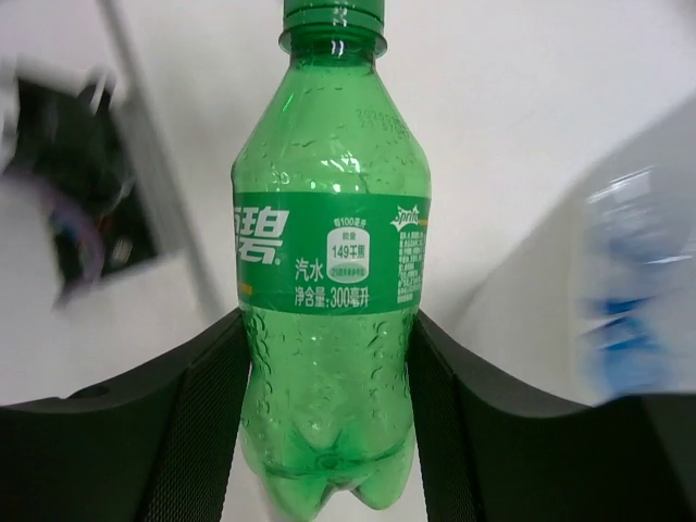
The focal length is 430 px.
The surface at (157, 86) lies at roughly 0.508 metres from the camera.
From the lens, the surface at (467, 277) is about 0.455 metres away.
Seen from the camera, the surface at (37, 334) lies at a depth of 0.431 metres.
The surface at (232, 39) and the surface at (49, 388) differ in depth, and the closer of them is the surface at (49, 388).
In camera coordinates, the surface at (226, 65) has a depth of 0.515 metres.
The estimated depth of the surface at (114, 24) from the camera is 0.527 metres.
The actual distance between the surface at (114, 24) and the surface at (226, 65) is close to 0.156 metres.
